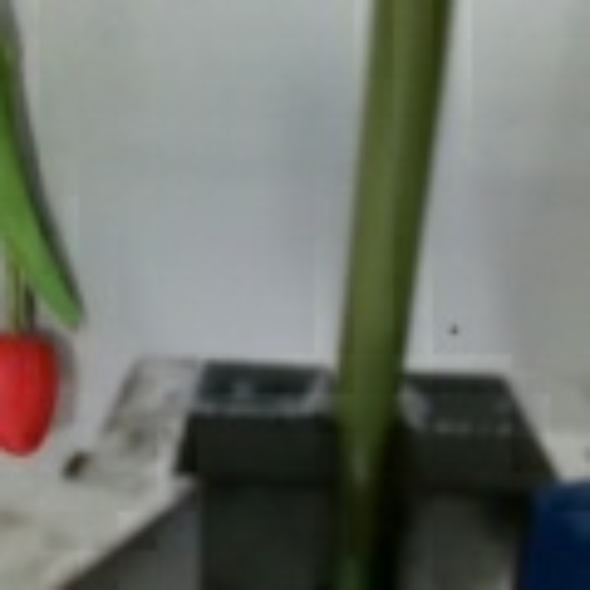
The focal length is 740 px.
1. Work out how far pixel column 282, row 115 is from the camera's viewpoint. Give it in centimetres.
Looks like 25.9 cm.
2. Work out how far pixel column 120, row 125 is from the camera's viewpoint. Give it in centimetres.
Looks like 26.4 cm.
3. Work out how far pixel column 528, row 208 is from the camera's viewpoint. Give it in centimetres.
Looks like 26.7 cm.
4. Work out how far pixel column 179, row 208 is from the camera's viewpoint. Give it in centimetres.
Looks like 27.4 cm.
5. Work out how far pixel column 267, row 125 is from the camera's viewpoint. Give it in centimetres.
Looks like 26.0 cm.
6. Work out how far pixel column 454, row 351 is from the camera's viewpoint. Give it in centimetres.
Looks like 29.0 cm.
7. What distance separates pixel column 523, row 81 from the camera in centimetres?
25.0 cm or so.
